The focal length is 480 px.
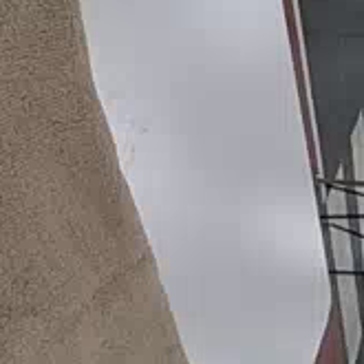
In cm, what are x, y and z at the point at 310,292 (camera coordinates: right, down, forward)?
(16.7, 14.5, 65.8)

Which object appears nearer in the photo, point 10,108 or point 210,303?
point 10,108

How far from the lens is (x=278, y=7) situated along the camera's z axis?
506 mm

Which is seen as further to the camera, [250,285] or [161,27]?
[250,285]

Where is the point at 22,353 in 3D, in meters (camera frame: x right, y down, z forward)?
(-0.072, 0.077, 0.215)

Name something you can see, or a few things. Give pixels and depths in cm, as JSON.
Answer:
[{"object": "towel", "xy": [41, 108], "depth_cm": 20.9}]

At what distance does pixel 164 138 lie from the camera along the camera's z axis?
33.4 centimetres

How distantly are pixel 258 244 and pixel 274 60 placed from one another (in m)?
0.190

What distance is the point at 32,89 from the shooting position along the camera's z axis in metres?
0.204

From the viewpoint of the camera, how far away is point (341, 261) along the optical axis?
4302mm

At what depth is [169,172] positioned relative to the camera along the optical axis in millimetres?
341

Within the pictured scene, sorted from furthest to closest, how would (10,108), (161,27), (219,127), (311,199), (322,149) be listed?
(322,149)
(311,199)
(219,127)
(161,27)
(10,108)

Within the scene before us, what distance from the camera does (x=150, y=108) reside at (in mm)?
318

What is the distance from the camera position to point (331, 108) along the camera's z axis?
3946mm

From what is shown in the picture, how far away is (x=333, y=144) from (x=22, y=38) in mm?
4058

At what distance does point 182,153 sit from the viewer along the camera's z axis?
35.5 cm

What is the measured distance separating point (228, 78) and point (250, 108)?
54mm

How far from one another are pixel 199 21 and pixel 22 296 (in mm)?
249
